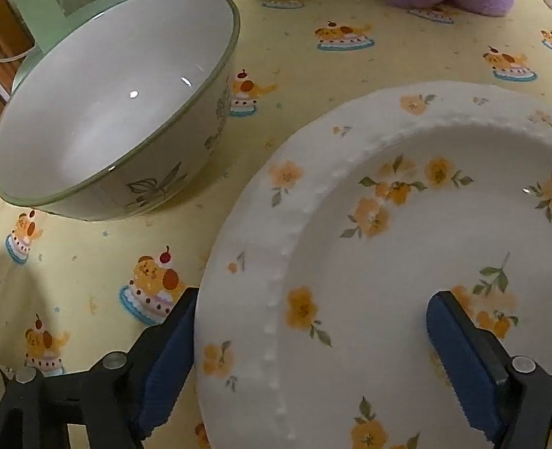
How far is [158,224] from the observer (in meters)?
0.159

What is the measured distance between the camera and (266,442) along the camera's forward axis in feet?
0.277

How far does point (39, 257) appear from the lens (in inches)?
6.46

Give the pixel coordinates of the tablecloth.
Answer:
(423, 55)

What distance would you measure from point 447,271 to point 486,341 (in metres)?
0.046

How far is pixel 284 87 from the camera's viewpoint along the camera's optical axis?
0.183 m

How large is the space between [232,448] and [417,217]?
0.107m

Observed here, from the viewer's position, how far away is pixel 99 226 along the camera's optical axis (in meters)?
0.165

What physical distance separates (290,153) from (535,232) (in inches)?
4.37

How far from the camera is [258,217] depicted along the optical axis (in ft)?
0.374

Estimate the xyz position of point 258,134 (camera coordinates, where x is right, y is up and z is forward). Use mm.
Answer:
(-10, 47, 171)

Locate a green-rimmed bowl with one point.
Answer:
(115,99)

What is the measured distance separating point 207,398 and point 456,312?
81 mm

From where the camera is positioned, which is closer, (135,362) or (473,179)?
(135,362)

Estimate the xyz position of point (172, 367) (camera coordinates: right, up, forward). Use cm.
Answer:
(-3.0, -4.0, 8.6)

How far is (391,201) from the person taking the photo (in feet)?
0.415

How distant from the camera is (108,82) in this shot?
154 millimetres

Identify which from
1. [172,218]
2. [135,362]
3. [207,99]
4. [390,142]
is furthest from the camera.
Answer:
[172,218]

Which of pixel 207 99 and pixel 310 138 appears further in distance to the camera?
pixel 310 138
